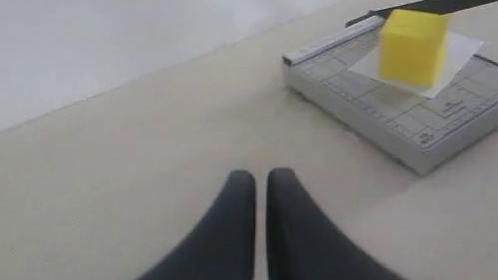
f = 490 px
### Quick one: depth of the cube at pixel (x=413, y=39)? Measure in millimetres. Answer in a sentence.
Measured from the camera, the cube at pixel (x=413, y=39) is 535 millimetres away.

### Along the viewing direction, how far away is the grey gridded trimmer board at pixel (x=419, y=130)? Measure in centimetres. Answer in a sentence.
The grey gridded trimmer board at pixel (x=419, y=130) is at a depth of 49.6 centimetres.

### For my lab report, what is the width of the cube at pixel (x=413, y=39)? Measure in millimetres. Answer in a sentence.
The physical width of the cube at pixel (x=413, y=39) comes out to 72 millimetres.

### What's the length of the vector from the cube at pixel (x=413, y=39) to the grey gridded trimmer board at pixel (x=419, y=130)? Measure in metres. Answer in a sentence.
The direct distance between the cube at pixel (x=413, y=39) and the grey gridded trimmer board at pixel (x=419, y=130) works out to 0.103 metres.

